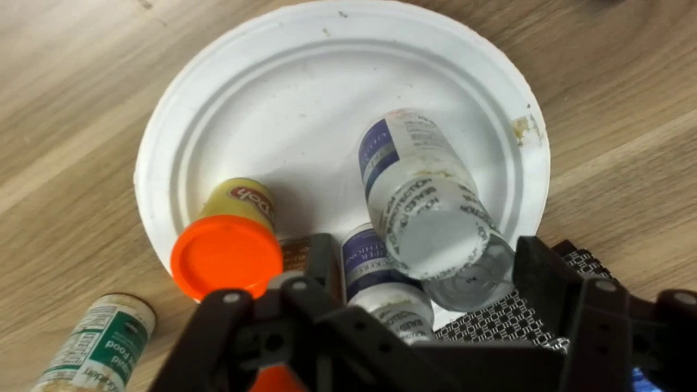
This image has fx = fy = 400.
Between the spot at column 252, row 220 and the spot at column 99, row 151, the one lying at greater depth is the spot at column 99, row 151.
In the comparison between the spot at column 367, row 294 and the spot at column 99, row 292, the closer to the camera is the spot at column 367, row 294.
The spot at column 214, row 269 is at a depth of 185 mm.
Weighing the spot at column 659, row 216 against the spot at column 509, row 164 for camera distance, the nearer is the spot at column 509, row 164.
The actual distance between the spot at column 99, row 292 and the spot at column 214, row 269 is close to 126 mm.
